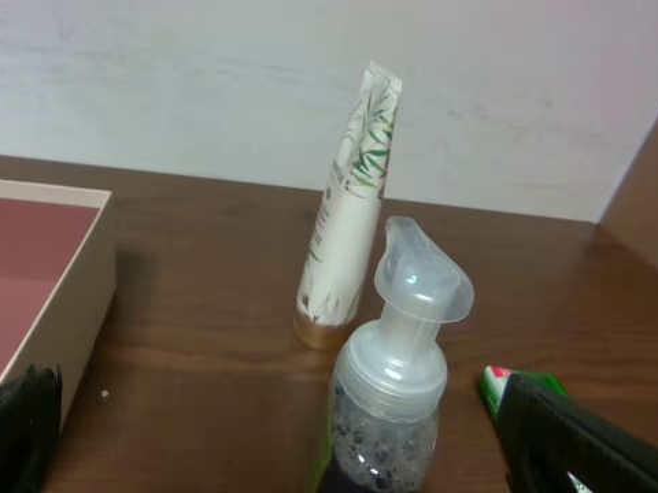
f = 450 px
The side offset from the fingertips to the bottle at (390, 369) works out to 4.1 centimeters to the right.
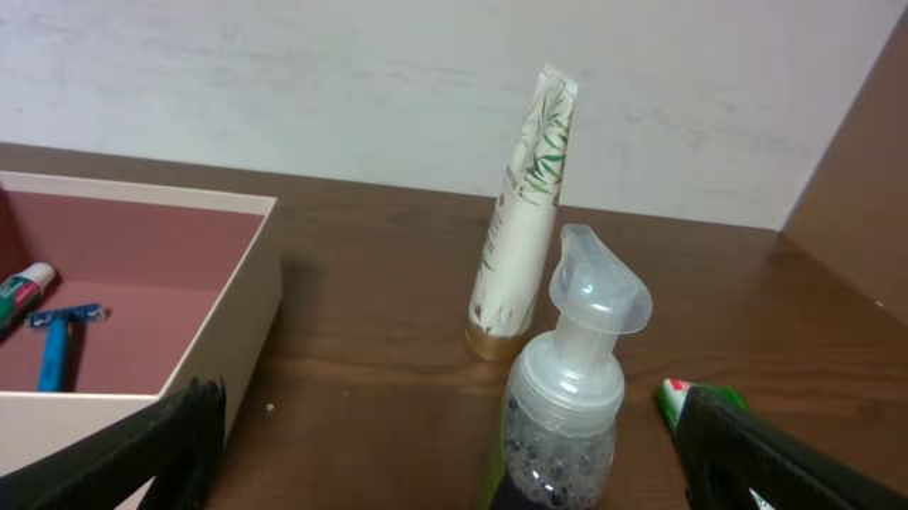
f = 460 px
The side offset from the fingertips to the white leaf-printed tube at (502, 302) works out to 3.6 centimeters to the right.
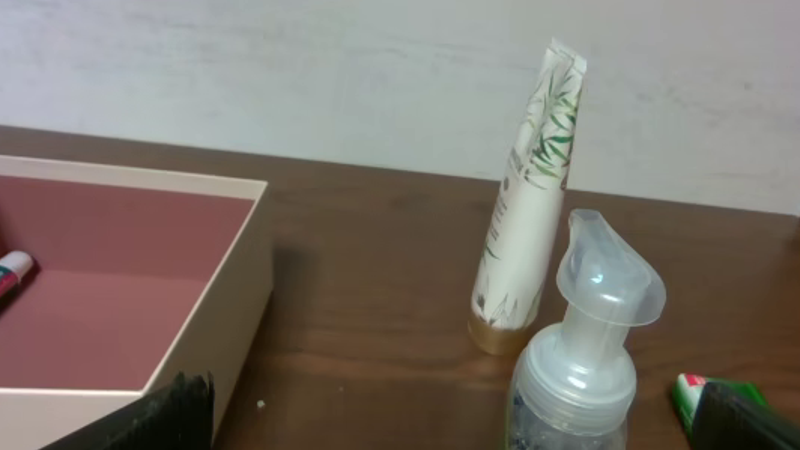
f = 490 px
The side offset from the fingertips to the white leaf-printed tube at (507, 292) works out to 3.6 centimeters to the right.
